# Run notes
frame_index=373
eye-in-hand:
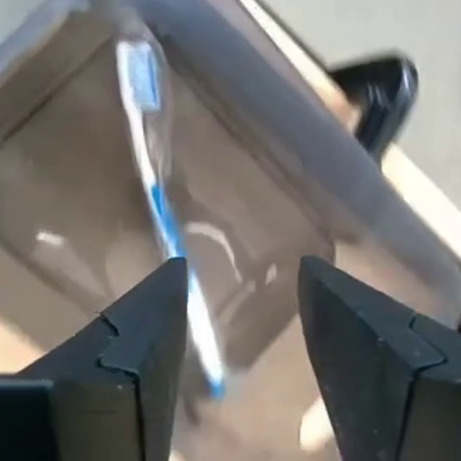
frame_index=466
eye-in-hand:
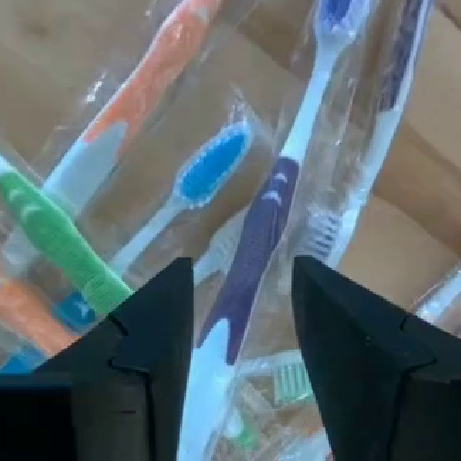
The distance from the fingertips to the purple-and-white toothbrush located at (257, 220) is 3 cm.
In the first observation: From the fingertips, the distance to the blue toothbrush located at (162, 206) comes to 12 cm.
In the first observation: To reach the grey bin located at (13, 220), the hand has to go left.
